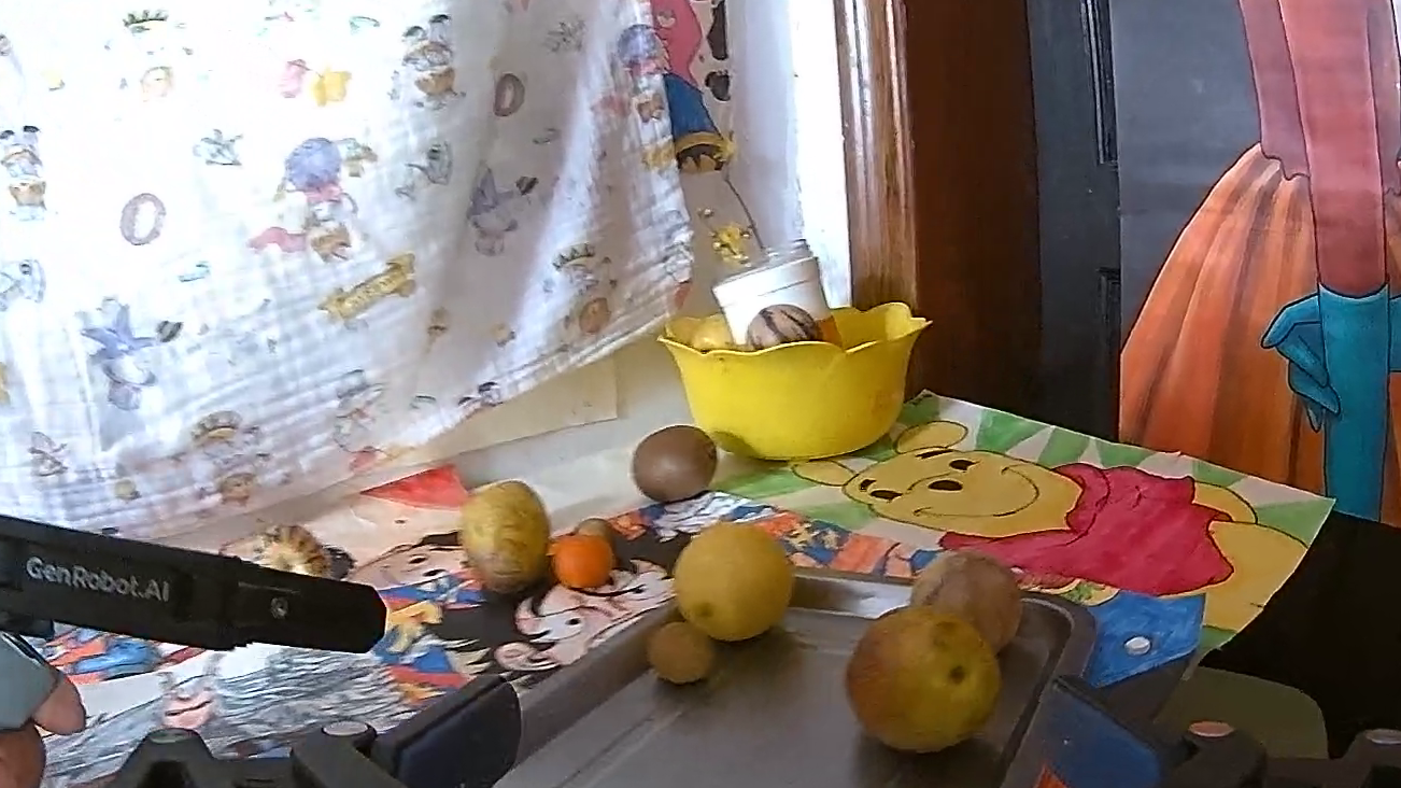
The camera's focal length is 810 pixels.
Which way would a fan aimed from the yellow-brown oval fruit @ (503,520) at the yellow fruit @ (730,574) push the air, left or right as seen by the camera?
Right
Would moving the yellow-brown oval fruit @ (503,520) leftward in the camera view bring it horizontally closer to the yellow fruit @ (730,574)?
No
